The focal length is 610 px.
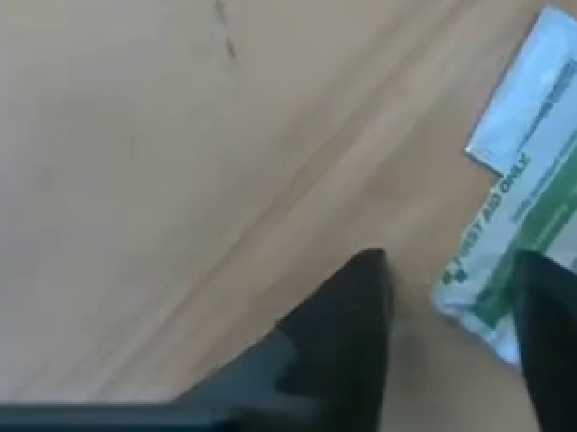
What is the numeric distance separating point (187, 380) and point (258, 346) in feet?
0.104

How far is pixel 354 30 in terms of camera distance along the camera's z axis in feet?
0.305

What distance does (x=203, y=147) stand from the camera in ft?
0.311

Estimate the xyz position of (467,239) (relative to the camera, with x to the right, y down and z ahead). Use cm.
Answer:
(2.9, 0.4, 9.6)

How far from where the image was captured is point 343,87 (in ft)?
0.308

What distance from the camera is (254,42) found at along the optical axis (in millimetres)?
93

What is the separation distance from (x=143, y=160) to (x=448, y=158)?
0.152ft

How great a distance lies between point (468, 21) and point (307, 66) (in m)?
0.027

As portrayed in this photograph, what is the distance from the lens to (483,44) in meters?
0.093

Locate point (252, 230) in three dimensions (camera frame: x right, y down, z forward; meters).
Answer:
(-0.005, 0.002, 0.096)

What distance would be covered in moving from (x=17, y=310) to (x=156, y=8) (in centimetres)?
4.8

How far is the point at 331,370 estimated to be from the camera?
6.4 centimetres

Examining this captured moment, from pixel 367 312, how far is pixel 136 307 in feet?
0.121

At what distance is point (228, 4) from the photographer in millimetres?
93

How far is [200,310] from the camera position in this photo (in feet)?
0.318

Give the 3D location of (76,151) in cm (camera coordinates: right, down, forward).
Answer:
(-3.0, -1.0, 9.5)

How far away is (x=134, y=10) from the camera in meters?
0.093
